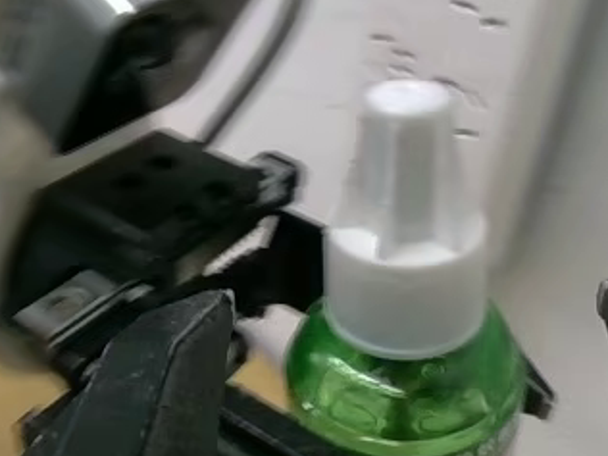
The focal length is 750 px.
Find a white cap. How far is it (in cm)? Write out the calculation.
Pixel: (405, 239)
Edges: (405, 79), (405, 358)
Size in the image = 358 - 79 = 279 px
True size ≈ 4.6 cm
Depth = focal length × true size / size in the image = 750 × 4.6 / 279 = 12.4 cm
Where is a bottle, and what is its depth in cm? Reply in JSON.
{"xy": [405, 368], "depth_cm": 12.7}
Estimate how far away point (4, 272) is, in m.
0.154
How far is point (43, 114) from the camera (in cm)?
12.9
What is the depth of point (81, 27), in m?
0.114
